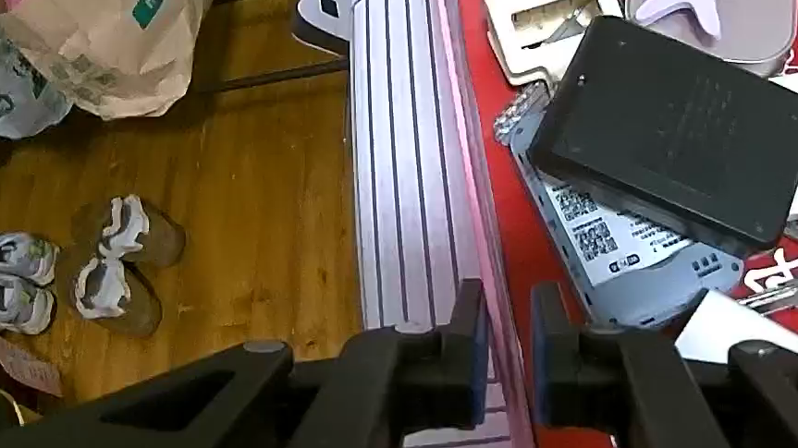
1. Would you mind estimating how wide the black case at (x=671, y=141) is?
92 millimetres
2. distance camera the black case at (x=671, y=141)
232 millimetres
